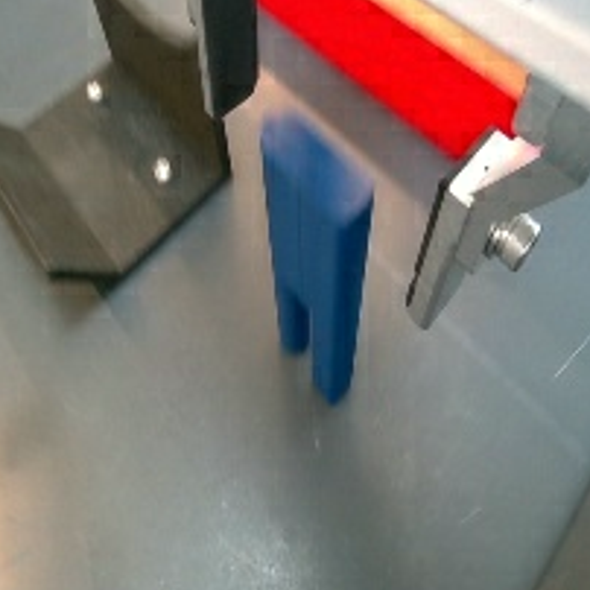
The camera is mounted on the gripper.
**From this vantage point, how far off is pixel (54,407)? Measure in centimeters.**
21.4 cm

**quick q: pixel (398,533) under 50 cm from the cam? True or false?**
True

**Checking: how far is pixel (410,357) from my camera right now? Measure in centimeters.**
21.7 cm

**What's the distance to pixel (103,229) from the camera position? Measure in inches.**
9.7 in

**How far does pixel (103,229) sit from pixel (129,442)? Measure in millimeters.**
92 mm

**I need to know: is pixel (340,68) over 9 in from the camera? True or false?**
True

